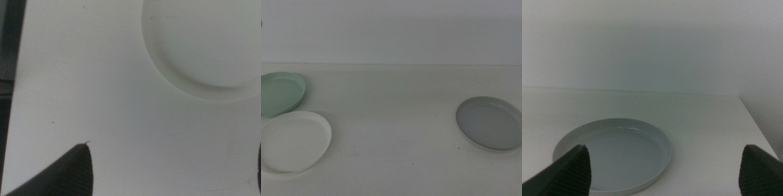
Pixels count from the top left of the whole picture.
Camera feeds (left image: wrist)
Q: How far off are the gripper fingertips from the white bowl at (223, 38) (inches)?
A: roughly 8.8in
